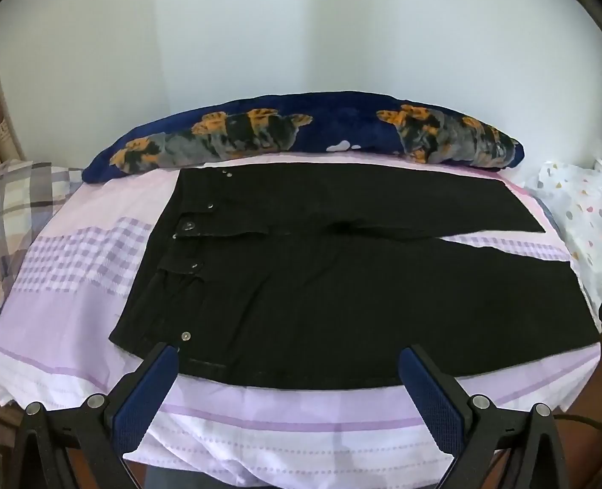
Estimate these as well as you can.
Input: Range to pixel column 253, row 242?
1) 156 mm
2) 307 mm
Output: 2
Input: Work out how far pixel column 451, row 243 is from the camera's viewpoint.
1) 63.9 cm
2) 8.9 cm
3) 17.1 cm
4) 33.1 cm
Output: 4
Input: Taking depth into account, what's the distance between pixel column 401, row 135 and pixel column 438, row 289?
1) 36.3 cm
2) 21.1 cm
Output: 1
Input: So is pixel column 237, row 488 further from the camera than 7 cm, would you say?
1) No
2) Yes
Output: 2
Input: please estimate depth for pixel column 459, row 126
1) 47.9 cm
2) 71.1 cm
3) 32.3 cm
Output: 1
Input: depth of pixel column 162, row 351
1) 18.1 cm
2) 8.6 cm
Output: 2
